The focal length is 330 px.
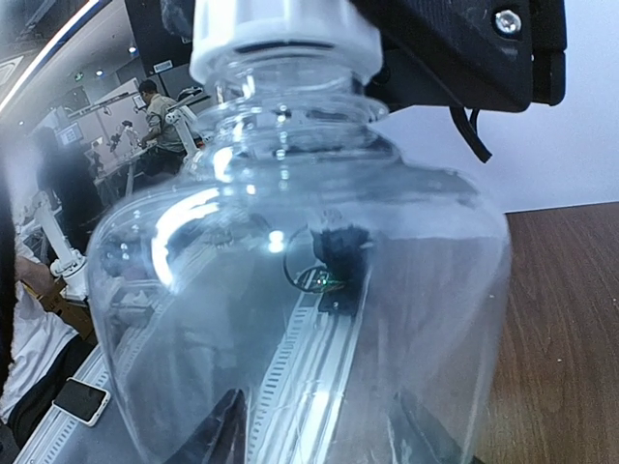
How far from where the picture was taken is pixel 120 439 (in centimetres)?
38.6

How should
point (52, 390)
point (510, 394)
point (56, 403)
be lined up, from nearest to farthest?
point (510, 394)
point (56, 403)
point (52, 390)

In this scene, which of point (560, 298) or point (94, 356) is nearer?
point (560, 298)

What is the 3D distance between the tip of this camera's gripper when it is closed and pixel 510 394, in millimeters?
351

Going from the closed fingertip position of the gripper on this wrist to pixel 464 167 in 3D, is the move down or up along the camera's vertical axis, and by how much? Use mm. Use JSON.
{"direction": "up", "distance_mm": 184}

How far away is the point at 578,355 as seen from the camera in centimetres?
30.9

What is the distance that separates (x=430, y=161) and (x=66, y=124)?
3340 mm

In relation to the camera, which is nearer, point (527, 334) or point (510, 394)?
point (510, 394)

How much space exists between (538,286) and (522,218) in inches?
7.82

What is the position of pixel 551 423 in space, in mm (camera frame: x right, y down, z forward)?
(268, 219, 258)

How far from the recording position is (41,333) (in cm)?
59.9

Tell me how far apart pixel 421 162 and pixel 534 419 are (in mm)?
515

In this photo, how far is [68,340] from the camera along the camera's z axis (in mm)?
653

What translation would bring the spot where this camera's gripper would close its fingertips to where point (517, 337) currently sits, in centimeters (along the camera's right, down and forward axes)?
(27.7, 9.3, 28.2)

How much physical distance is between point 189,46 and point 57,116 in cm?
286.6

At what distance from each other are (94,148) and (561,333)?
11.647ft

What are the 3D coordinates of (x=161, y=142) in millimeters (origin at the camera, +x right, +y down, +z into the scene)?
(-1543, -881, 2980)

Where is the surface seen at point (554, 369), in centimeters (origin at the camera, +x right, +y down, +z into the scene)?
(30.3, 17.6, 31.1)

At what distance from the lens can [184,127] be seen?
48.42 inches

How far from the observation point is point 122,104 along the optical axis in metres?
3.084

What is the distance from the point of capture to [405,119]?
60.6 centimetres

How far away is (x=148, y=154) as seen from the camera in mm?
3094

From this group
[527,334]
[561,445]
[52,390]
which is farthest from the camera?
[52,390]

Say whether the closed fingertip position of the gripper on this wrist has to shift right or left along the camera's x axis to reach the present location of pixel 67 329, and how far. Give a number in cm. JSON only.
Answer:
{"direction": "left", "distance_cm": 66.5}

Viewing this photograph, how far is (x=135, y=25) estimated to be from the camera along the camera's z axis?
617 mm

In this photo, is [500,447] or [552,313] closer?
[500,447]

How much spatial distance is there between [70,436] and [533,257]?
2.918ft
